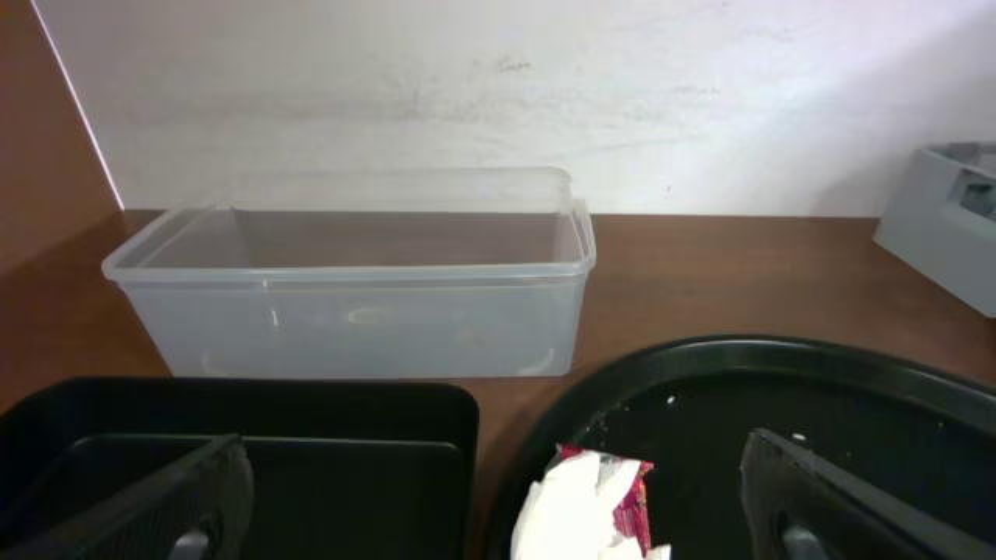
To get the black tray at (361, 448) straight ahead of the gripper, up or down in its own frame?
down
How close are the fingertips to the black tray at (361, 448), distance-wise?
23.5cm
